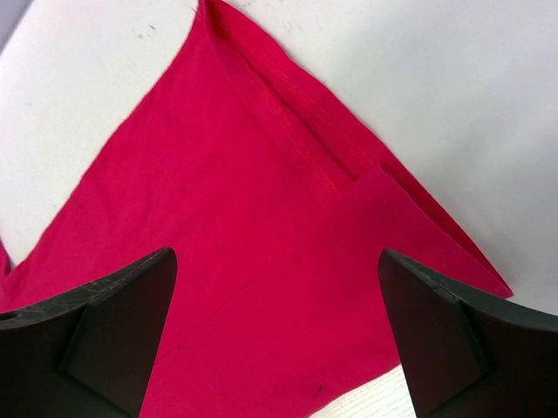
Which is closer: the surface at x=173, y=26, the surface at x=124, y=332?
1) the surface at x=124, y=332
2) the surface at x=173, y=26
1) the surface at x=124, y=332
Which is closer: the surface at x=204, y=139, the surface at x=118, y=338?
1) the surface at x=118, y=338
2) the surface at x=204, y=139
1) the surface at x=118, y=338
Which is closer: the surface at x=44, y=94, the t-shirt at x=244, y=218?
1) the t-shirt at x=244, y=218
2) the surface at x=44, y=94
1) the t-shirt at x=244, y=218
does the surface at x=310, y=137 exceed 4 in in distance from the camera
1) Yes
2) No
1) Yes
